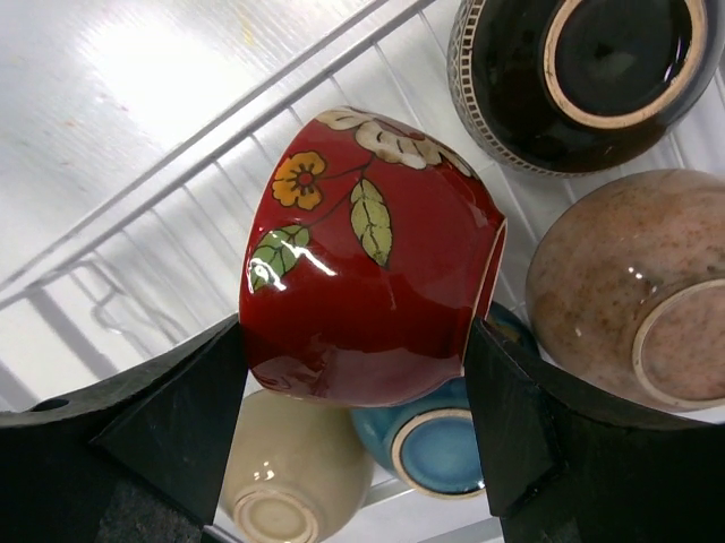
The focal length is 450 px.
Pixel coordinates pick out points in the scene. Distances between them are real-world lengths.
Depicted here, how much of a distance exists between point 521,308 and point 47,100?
1.114ft

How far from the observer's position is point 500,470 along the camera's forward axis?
0.105m

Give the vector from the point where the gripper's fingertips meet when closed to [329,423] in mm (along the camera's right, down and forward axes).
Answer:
(-21, 79, 133)

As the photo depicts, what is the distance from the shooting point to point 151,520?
0.083 m

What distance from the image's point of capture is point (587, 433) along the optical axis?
63 mm

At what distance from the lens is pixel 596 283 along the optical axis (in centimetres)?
20.3

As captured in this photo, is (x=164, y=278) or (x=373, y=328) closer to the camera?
(x=373, y=328)

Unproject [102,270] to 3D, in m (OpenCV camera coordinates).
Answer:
(-0.202, 0.001, 0.332)

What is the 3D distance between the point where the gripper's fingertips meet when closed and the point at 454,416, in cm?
9.6

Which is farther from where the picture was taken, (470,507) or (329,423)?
(470,507)

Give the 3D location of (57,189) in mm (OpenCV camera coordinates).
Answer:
(-221, -57, 310)

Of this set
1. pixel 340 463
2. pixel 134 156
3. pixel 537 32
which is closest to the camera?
pixel 537 32

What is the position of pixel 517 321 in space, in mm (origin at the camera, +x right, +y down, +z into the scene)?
(84, 30, 257)

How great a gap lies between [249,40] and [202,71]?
0.119ft

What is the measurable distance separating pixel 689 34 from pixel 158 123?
0.923 ft

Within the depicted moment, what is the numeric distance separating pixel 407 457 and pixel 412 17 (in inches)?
9.43

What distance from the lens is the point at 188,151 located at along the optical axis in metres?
0.291

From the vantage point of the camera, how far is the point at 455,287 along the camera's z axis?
0.431 ft

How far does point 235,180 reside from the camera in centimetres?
29.6

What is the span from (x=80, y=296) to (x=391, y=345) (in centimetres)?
31.6

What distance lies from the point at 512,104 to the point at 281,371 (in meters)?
0.135

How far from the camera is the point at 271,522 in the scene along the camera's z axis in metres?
0.269

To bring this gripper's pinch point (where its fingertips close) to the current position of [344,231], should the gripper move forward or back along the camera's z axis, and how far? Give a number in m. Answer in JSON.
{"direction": "back", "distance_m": 0.026}

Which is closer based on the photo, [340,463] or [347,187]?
[347,187]

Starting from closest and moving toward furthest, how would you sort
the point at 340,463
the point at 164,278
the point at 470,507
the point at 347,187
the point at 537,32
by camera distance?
the point at 347,187
the point at 537,32
the point at 340,463
the point at 164,278
the point at 470,507

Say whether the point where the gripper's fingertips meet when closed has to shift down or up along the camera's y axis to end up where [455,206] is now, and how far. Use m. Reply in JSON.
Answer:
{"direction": "up", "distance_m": 0.038}

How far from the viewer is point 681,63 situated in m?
0.154
